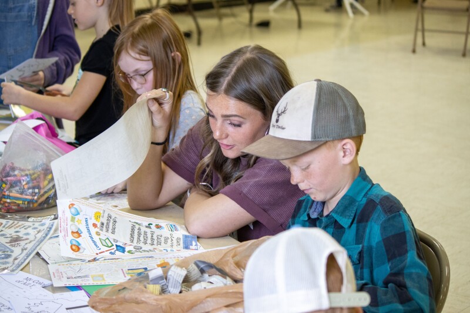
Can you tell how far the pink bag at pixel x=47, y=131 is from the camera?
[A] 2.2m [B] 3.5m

A

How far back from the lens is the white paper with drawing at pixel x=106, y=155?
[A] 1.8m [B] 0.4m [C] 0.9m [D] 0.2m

A

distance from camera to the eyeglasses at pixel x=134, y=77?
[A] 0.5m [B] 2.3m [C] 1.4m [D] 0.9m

B

